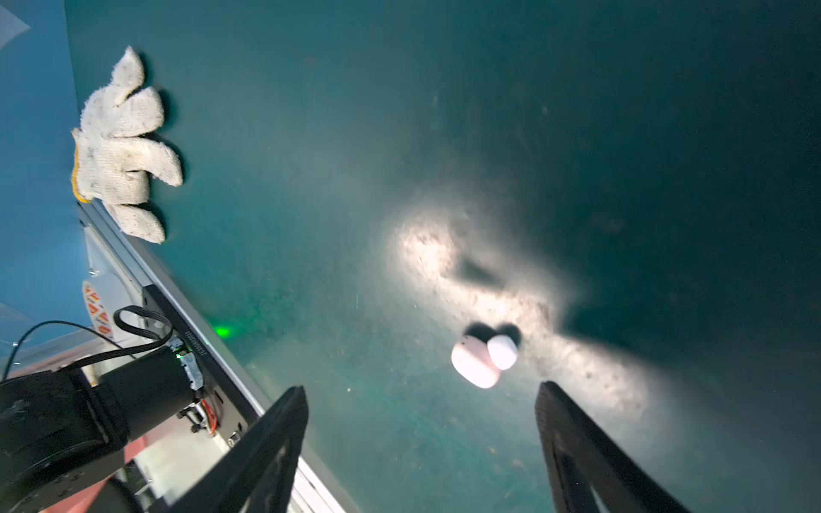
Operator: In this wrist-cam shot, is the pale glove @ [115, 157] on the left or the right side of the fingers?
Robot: left
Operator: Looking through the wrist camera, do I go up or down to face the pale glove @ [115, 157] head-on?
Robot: up
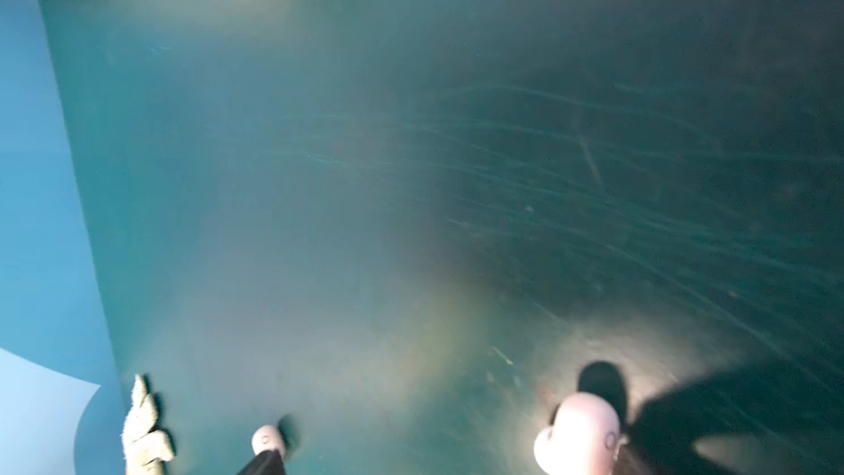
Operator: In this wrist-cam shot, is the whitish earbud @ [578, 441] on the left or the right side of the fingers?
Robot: right
